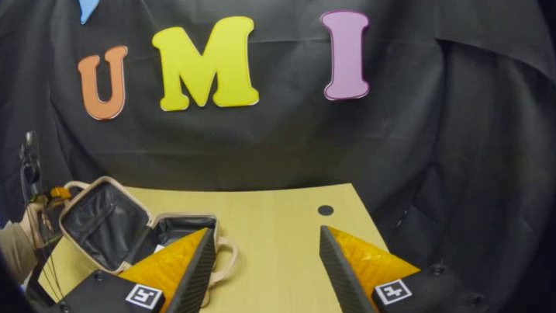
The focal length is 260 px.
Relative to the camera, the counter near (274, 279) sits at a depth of 60.0 centimeters.
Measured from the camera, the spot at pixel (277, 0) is 63.4 centimeters away.
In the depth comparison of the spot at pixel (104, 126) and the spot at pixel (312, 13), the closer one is the spot at pixel (312, 13).
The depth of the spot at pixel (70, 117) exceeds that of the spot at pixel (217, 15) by 17.7 centimeters.
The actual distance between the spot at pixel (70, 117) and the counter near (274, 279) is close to 108.7 centimeters.
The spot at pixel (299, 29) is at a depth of 67.8 centimeters.
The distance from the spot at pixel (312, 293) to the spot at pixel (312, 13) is 88.4 centimeters.
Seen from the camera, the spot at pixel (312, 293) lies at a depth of 55.3 centimeters.
